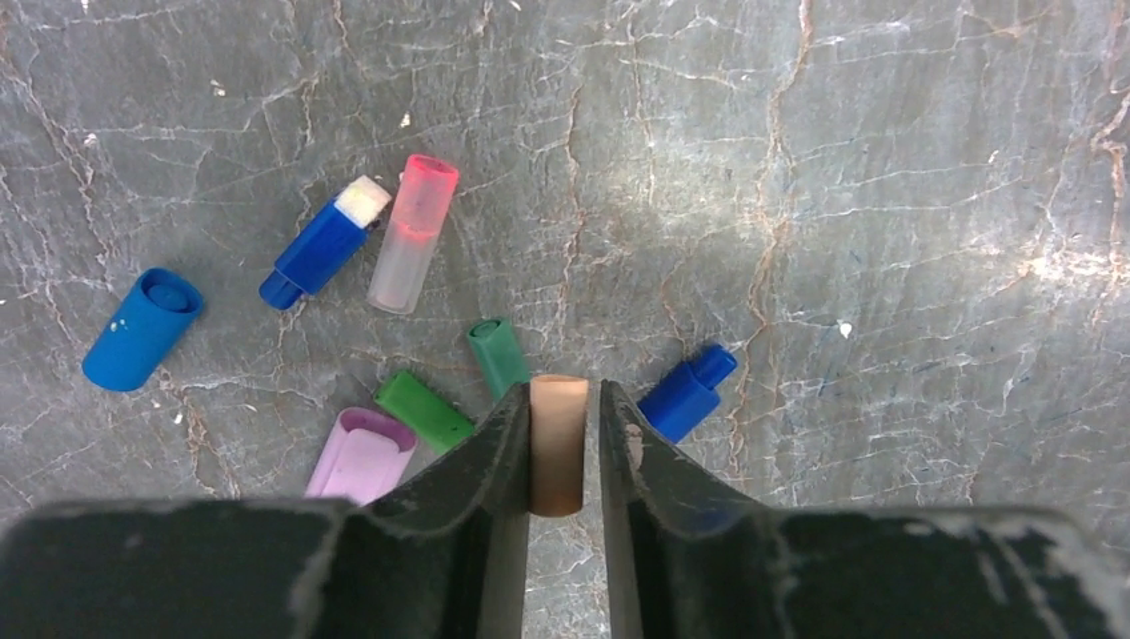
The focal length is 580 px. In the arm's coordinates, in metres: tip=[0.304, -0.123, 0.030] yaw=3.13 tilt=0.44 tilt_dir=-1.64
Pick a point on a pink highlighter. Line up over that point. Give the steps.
Pink highlighter: pixel (429, 179)
Spot straight below the gripper: (566, 393)
Offset right in the image ≈ -0.032 m
Offset up in the image ≈ 0.054 m
Image right, in the arm's axes = (cos(yaw), sin(yaw)) = (cos(3.13), sin(3.13)) = (-1.000, 0.012)
Image up, in the arm's axes = (-sin(yaw), cos(yaw)) = (-0.012, -1.000)
Move = offset right * image right + offset up * image up = -0.032 * (-1.000, 0.012) + 0.054 * (-0.012, -1.000) = (0.031, -0.054) m
Goal = tip + move = (0.304, -0.123) + (0.031, -0.054) = (0.335, -0.177) m
Distance to move = sqrt(0.031^2 + (-0.054)^2) = 0.062 m
Lined up to begin with (within 0.02 m)? 0.062 >= 0.02, so no
